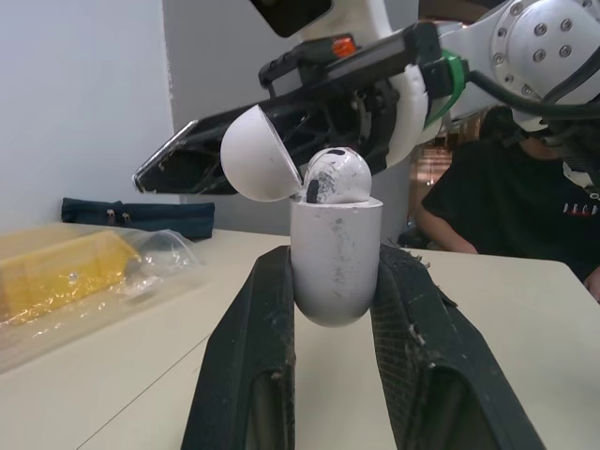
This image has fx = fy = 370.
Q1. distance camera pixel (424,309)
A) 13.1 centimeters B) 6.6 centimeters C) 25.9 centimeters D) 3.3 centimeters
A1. B) 6.6 centimeters

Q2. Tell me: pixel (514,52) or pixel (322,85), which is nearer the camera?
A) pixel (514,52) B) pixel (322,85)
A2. B) pixel (322,85)

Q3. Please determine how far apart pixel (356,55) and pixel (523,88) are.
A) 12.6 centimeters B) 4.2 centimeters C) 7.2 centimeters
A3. A) 12.6 centimeters

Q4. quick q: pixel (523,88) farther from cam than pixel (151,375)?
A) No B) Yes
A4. A) No

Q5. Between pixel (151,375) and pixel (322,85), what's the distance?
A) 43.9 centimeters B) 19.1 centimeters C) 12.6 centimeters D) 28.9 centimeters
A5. D) 28.9 centimeters

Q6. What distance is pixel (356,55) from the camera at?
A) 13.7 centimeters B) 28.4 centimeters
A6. A) 13.7 centimeters

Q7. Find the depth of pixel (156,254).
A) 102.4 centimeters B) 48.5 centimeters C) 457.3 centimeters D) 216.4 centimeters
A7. B) 48.5 centimeters

